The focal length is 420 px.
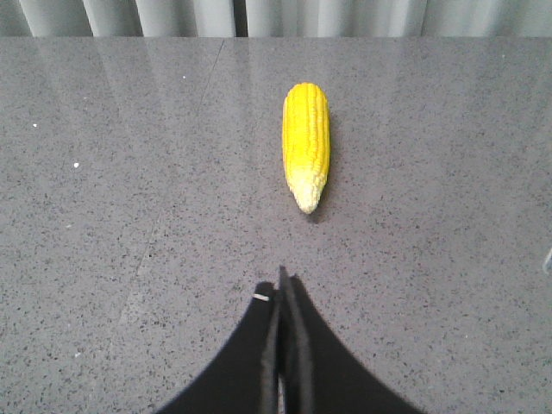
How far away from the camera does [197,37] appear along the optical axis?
69.2cm

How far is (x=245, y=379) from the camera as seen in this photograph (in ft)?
0.230

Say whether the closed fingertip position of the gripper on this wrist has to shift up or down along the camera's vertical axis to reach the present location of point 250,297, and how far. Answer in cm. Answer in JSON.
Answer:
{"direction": "down", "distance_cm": 4.5}

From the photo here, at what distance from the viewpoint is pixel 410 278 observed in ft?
1.103

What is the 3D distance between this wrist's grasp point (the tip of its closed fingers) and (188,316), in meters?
0.218

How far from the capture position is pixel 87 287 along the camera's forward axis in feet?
1.107

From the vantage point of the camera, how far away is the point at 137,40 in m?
0.688

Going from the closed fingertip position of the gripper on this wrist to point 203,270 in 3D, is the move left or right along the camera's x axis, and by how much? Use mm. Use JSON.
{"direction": "left", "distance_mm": 60}

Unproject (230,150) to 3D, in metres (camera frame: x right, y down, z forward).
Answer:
(-0.047, -0.051, 0.467)

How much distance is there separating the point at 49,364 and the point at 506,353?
0.311 meters

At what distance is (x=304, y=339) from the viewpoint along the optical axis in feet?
0.270

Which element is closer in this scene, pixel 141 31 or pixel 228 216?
pixel 228 216

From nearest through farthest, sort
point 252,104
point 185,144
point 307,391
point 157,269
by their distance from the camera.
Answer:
point 307,391 → point 157,269 → point 185,144 → point 252,104

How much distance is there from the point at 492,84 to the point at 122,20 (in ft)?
1.879

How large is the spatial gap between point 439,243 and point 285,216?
13.4cm

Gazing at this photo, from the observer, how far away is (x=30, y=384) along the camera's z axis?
283 mm

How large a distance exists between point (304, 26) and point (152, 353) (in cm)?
56.6

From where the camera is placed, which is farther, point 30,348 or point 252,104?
point 252,104

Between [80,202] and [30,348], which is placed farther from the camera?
[80,202]

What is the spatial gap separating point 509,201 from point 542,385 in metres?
0.176

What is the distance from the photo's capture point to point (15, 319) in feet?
1.044

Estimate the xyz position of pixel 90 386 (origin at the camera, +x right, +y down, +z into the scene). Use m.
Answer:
(-0.119, 0.124, 0.281)

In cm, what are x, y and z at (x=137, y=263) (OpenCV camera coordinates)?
(-11.3, 5.5, 35.4)

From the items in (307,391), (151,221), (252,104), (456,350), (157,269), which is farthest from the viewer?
(252,104)

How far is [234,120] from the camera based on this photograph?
20.08 inches

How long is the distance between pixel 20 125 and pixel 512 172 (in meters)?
0.549

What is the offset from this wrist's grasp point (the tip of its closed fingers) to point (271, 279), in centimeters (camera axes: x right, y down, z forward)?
(-0.5, 3.4, 22.3)
